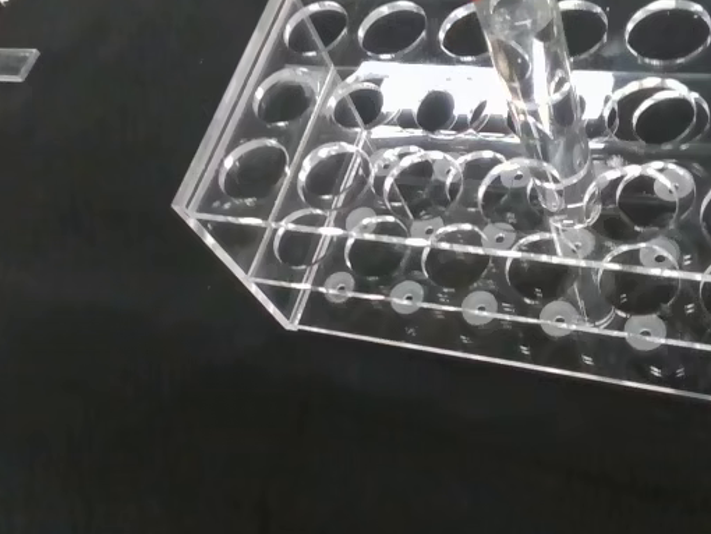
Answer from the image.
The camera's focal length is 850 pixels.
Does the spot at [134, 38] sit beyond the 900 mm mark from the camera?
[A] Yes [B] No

[B] No

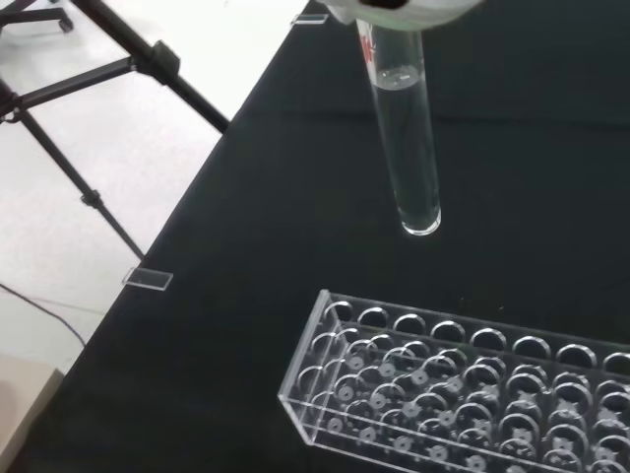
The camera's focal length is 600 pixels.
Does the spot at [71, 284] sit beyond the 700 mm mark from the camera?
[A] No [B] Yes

[B] Yes

